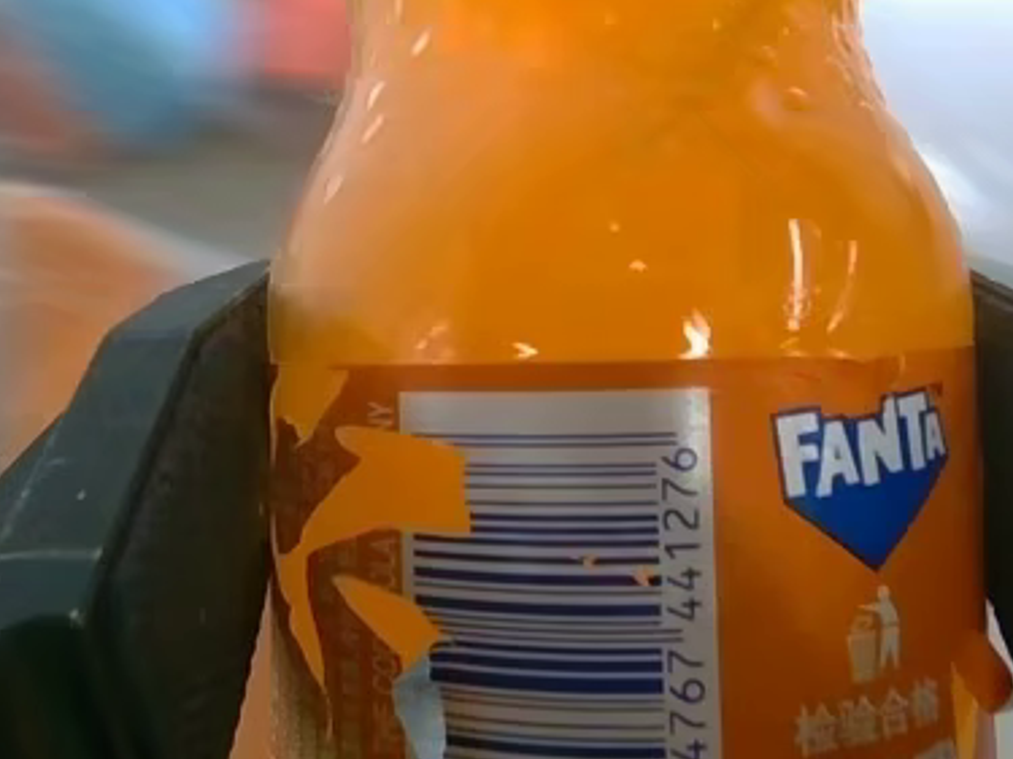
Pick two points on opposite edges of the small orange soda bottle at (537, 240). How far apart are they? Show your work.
Real size ≈ 5.3 cm
Endpoints: (287, 240), (957, 240)
Apparent size = 957 − 287 = 670 px
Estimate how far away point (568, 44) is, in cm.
8.2
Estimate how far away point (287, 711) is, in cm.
8.1
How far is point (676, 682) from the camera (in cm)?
6.8
